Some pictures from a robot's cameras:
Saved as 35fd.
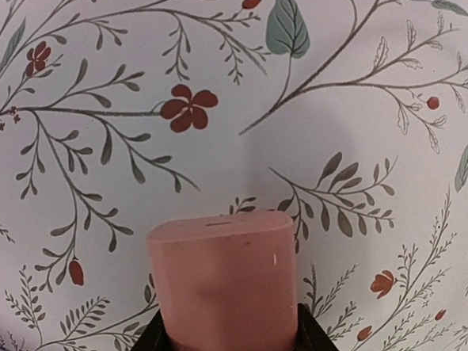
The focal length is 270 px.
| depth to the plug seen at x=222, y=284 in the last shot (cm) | 7.1 |
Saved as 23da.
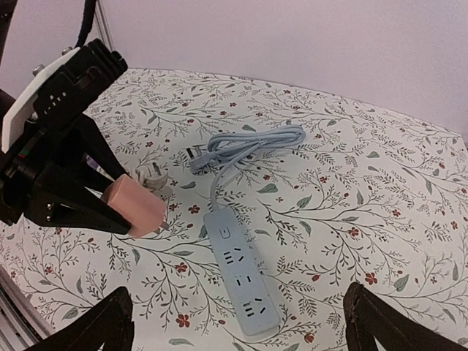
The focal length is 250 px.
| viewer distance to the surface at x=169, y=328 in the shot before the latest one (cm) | 7.3 |
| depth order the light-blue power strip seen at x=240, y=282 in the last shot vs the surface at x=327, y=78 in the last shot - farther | surface at x=327, y=78 in the last shot |
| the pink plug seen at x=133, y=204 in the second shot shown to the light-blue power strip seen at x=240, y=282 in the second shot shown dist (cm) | 16.9 |
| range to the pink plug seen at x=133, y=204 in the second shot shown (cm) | 16.5 |
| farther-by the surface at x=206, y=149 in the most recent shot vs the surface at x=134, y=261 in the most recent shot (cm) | 14.7 |
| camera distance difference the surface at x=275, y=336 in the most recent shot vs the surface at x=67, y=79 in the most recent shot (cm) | 16.0 |
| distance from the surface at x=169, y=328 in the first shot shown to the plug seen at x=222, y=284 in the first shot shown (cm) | 2.3 |
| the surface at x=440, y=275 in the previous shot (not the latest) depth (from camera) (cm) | 9.6 |
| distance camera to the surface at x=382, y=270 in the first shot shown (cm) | 9.5 |
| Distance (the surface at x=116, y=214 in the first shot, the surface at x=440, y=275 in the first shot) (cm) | 14.4 |
